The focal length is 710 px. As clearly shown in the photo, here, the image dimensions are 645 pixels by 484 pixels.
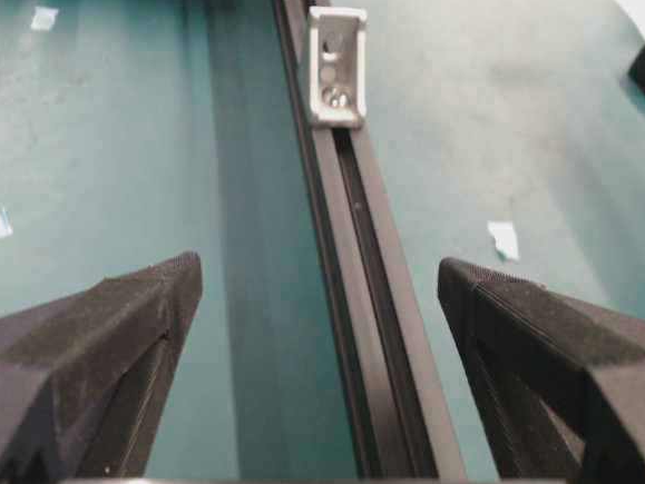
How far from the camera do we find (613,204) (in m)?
0.292

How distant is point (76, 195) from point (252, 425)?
105 mm

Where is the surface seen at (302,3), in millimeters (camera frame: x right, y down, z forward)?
(-8, -98, 291)

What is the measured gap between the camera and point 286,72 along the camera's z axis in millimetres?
278

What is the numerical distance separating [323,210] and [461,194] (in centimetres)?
8.7

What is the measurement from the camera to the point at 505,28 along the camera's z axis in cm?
38.1

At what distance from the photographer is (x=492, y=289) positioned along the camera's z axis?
13.5 cm

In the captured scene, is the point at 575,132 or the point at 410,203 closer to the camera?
the point at 410,203

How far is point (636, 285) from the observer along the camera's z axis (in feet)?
0.859

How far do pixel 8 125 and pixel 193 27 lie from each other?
4.11 inches

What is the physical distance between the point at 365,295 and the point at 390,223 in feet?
0.099

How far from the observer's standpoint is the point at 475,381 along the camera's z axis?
0.476 ft

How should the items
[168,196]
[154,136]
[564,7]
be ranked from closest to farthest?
[168,196] < [154,136] < [564,7]

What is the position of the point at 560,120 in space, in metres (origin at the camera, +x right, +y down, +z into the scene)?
(0.109, -0.056, 0.328)

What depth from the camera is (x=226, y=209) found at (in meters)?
0.250

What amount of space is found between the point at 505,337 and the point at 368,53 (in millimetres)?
237

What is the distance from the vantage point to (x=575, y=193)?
29.3cm

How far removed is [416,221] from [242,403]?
102 mm

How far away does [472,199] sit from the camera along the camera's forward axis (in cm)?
27.9

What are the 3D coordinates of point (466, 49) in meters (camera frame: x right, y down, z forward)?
(0.072, -0.097, 0.358)

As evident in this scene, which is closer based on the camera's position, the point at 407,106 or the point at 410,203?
the point at 410,203

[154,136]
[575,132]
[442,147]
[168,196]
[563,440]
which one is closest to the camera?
[563,440]
